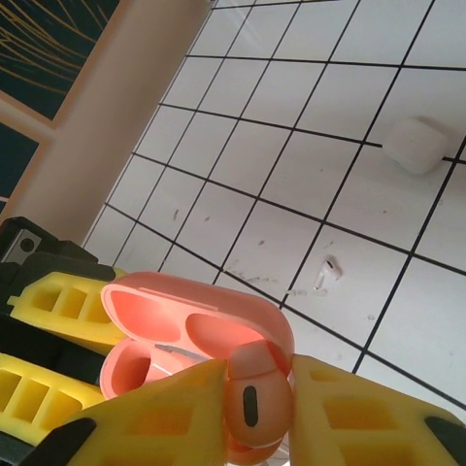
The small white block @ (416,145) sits 37.5 cm from the camera.
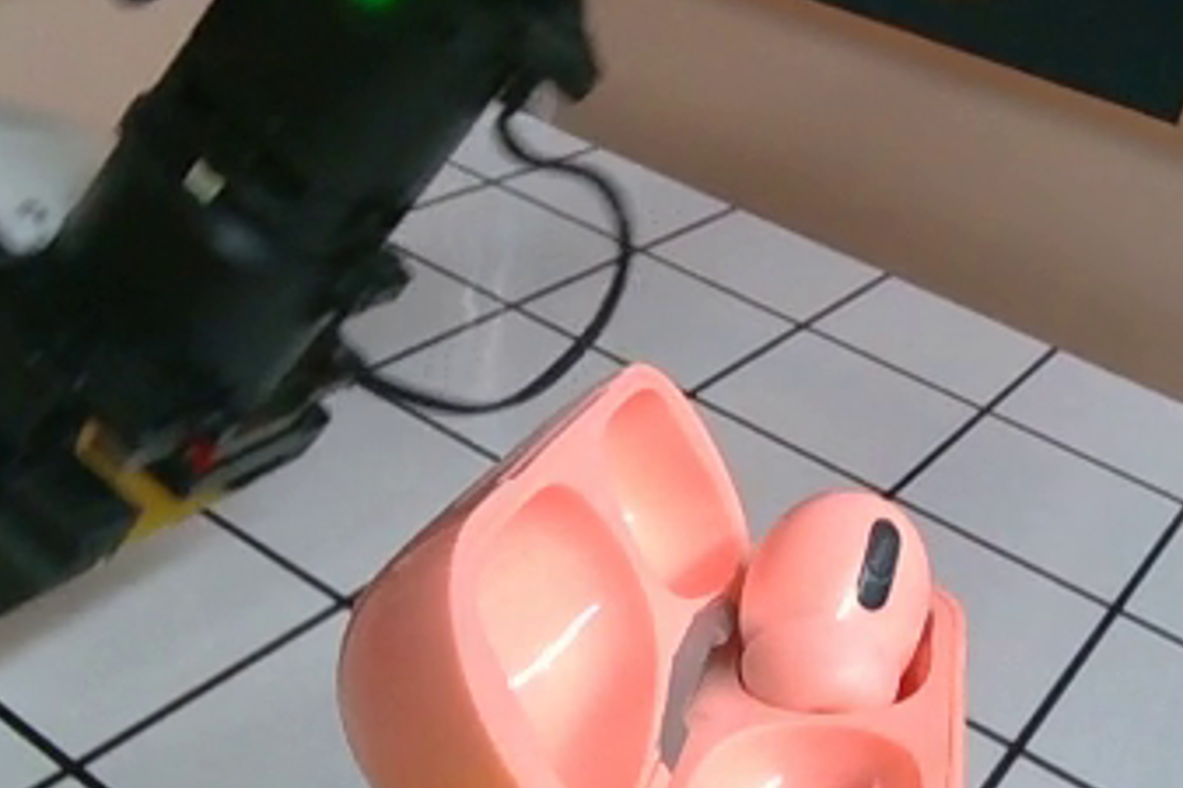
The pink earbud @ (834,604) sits 10.5 cm from the camera.
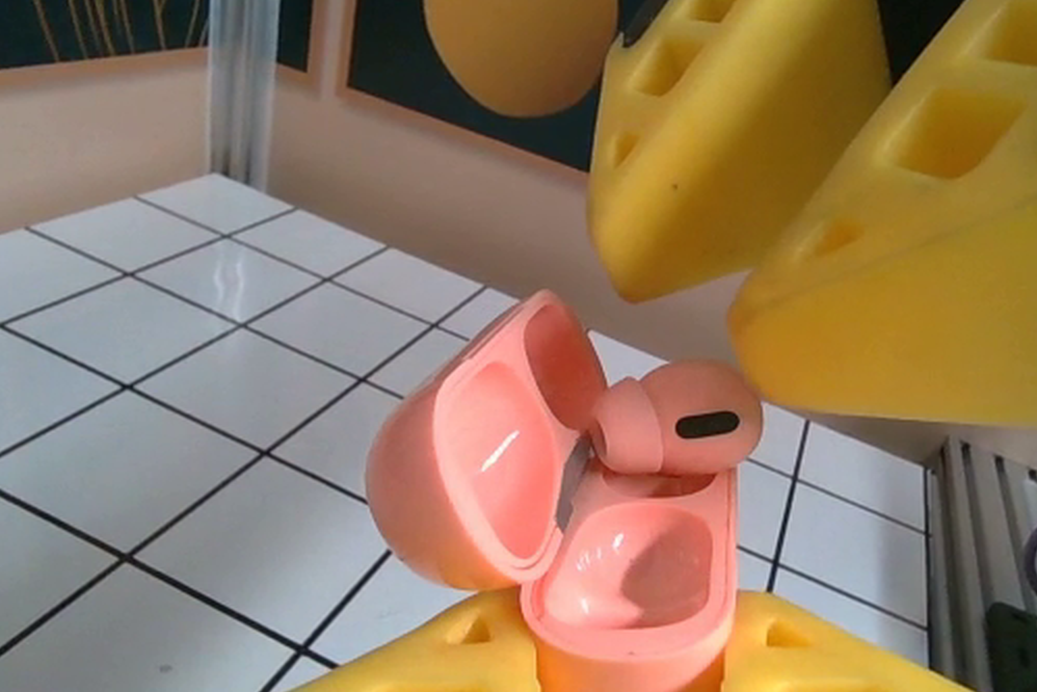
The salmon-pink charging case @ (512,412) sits 9.4 cm from the camera.
